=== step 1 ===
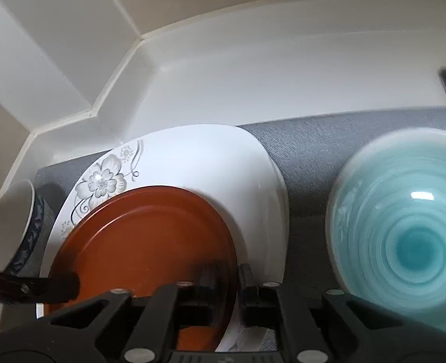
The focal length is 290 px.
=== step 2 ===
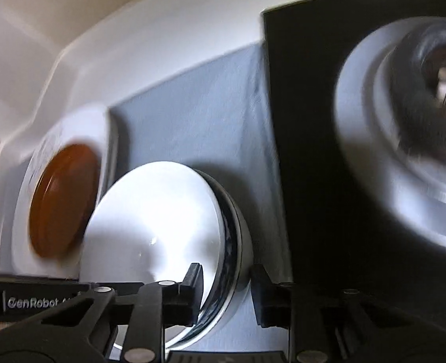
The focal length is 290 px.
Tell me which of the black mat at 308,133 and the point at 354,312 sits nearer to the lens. The point at 354,312.
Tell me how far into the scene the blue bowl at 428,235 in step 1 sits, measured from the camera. About 152 millimetres.
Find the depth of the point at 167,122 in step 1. About 319 millimetres.
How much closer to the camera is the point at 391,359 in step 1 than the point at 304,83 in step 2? 183 millimetres.
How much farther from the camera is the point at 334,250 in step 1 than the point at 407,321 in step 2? 67 millimetres.
